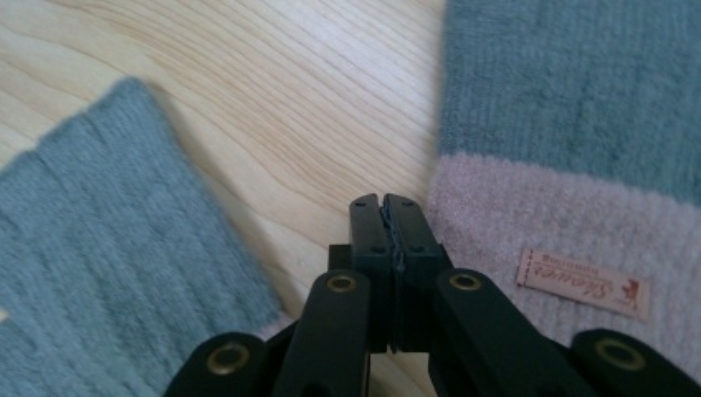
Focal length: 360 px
The overall length of the small reddish label at (599, 286) works out to 3 cm.
Relative to the camera, the small reddish label at (599, 286) sits at a depth of 9 cm.
